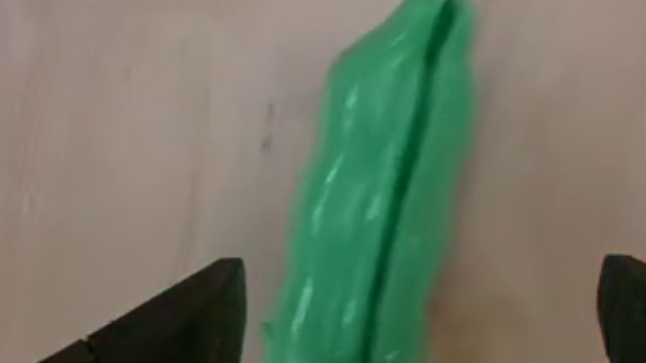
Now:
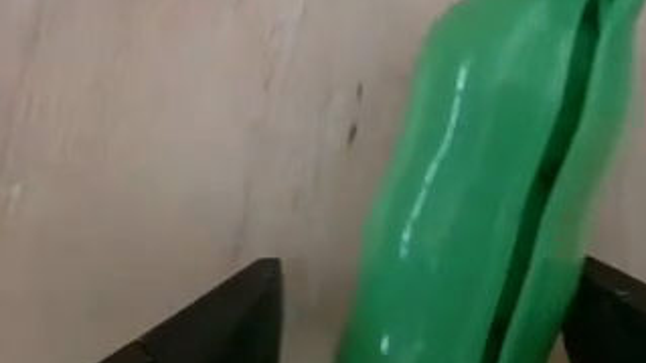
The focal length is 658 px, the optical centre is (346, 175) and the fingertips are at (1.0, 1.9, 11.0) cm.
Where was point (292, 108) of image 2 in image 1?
[220, 127]
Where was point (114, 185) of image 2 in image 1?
[96, 193]
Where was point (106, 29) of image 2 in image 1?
[83, 80]
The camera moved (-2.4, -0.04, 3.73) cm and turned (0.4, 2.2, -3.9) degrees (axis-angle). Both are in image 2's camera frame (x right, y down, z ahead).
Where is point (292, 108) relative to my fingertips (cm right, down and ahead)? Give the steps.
Match in image 1: (220, 127)
Lens distortion: small
Corrected for the turn = (220, 127) rotated by (-0.4, -2.2, 3.9) degrees = (197, 122)
Shift in x = 197 − 292 = -95 px
Pixels from centre = 197 − 346 = -149 px
Depth = (focal length × move right − pixels from centre × move ahead) / shift = (658 × (-2.4) − (-149) × 3.73) / (-95) = (-1579.2 − (-555.77)) / (-95) = -1023.43 / (-95) = 10.8 cm
Right of the camera = (x − centre x) × depth / focal length = (292 − 346) × 10.8 / 658 = -0.9 cm
Down from the camera = (y − centre y) × depth / focal length = (108 − 175) × 10.8 / 658 = -1.1 cm
Offset = (right, down, depth) − fingertips = (-0.9, -1.1, 10.8) − (1.0, 1.9, 11.0) = (-1.9, -3.0, -0.2) cm
If I closed now, would that point be between the fingertips? no
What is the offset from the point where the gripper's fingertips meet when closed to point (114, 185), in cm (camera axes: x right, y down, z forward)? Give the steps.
Match in image 1: (96, 193)
Lens distortion: small
Corrected for the turn = (96, 193) rotated by (-0.4, -2.2, 3.9) degrees = (66, 180)
Shift in x = 66 − 114 = -48 px
Pixels from centre = 66 − 346 = -280 px
Depth = (focal length × move right − pixels from centre × move ahead) / shift = (658 × (-2.4) − (-280) × 3.73) / (-48) = (-1579.2 − (-1044.4)) / (-48) = -534.8 / (-48) = 11.1 cm
Right of the camera = (x − centre x) × depth / focal length = (114 − 346) × 11.1 / 658 = -3.9 cm
Down from the camera = (y − centre y) × depth / focal length = (185 − 175) × 11.1 / 658 = 0.2 cm
Offset = (right, down, depth) − fingertips = (-3.9, 0.2, 11.1) − (1.0, 1.9, 11.0) = (-4.9, -1.7, 0.1) cm
If I closed now, would that point be between the fingertips? maybe
